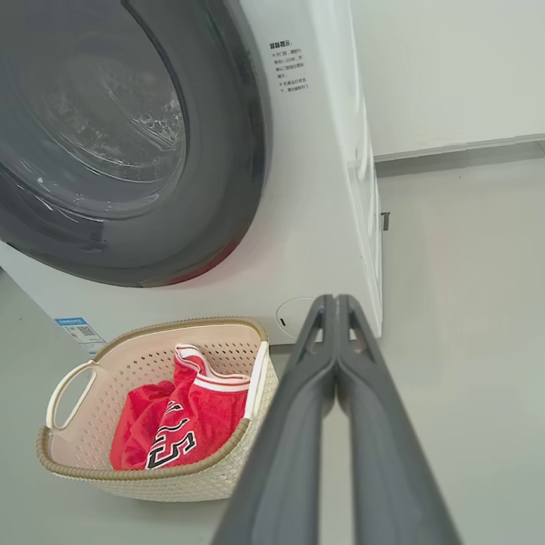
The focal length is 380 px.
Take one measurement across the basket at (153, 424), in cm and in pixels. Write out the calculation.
True size ≈ 24.2 cm
Edge pixels: (130, 496), (187, 320)
Size in pixels = √((187 − 130)² + (496 − 320)²) = 185 px
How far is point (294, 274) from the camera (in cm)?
52.9
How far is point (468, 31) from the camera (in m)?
0.800
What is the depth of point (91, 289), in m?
0.593
